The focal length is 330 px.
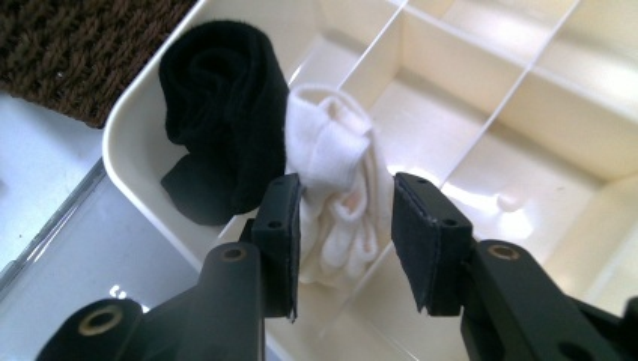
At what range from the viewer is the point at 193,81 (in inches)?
5.06

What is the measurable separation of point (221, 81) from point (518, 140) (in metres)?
0.14

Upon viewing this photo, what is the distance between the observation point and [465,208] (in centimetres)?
16.0

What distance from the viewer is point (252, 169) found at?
123 millimetres

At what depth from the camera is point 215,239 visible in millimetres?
134

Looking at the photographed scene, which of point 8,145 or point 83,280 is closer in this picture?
point 83,280

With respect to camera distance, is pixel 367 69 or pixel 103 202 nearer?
pixel 367 69

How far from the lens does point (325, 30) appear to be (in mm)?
197

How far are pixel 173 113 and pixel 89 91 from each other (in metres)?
0.12

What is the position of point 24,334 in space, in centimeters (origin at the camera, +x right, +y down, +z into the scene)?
(-19.0, 10.0, 21.1)

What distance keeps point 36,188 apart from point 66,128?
0.05m

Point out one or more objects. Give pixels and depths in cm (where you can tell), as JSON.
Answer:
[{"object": "partition wall", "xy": [465, 142], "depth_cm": 16.7}, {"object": "rolled black sock", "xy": [218, 113], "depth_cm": 12.4}, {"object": "white sock", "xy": [331, 151]}]

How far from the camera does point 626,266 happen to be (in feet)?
0.45

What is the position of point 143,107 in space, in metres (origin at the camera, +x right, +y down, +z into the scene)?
(-0.074, -0.031, 0.137)

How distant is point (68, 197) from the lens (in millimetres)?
225

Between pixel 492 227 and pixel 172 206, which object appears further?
pixel 492 227

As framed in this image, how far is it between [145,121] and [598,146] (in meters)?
0.19

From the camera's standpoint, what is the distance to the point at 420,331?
0.15 meters
